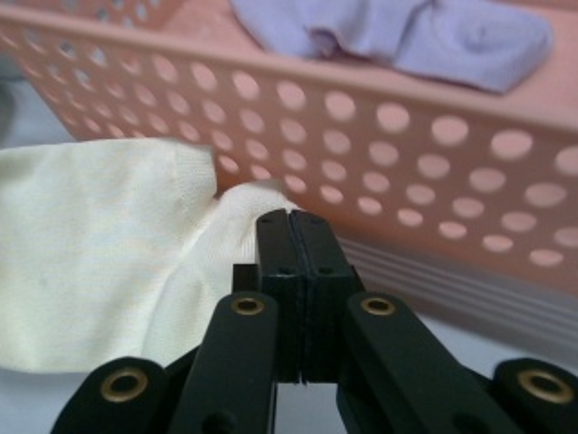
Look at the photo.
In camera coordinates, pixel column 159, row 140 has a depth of 0.15 m.
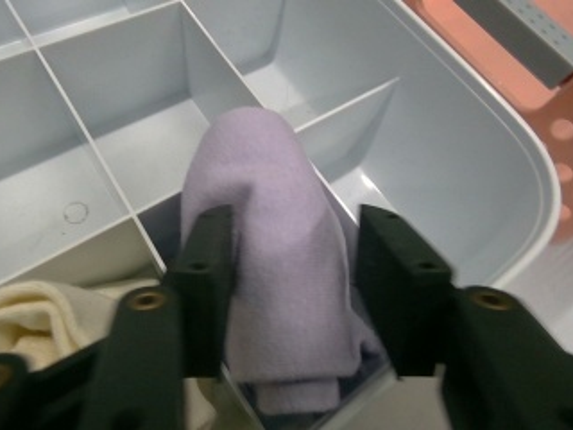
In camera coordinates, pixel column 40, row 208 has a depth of 0.17 m.
